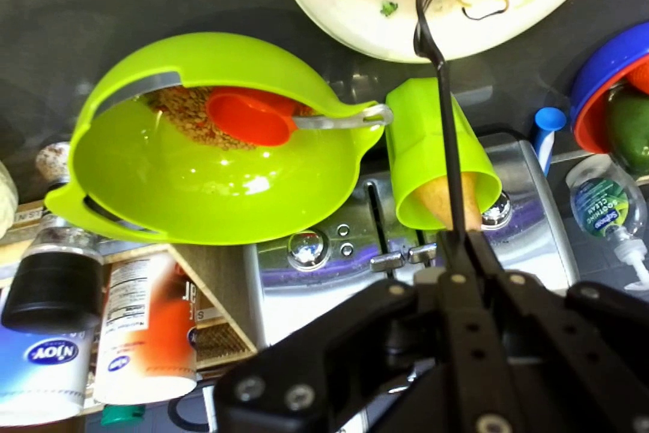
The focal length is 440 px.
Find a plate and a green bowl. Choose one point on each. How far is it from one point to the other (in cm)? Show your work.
Plate: pixel (369, 24), depth ≈ 30.1 cm
Green bowl: pixel (204, 194), depth ≈ 37.3 cm
Offset across the image ≈ 18.1 cm
Depth offset = 37.3 − 30.1 = 7.2 cm
Total distance = √(offset across the image² + depth offset²) = √(18.1² + 7.2²) = 19.5 cm
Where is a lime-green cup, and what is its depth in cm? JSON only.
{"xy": [415, 130], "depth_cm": 34.5}
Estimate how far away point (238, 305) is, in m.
0.49
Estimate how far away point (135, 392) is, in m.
0.35
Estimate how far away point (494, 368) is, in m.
0.08
